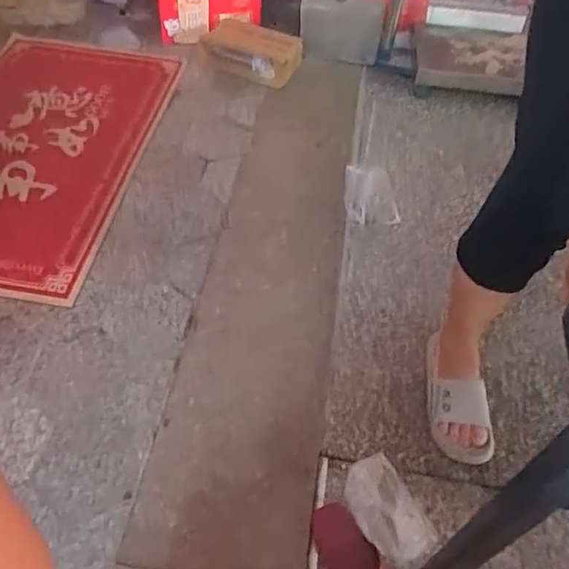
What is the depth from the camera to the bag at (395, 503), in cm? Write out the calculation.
Opposite edges: (353, 463), (417, 560)
Actual size across the line of sight ~ 18.8 cm
Apparent size = sqrt((417 - 353)**2 + (560 - 463)**2) = 116 px
Focal length ~ 570 px
Depth = focal length * actual size / apparent size = 570 * 18.8 / 116 = 92.4 cm
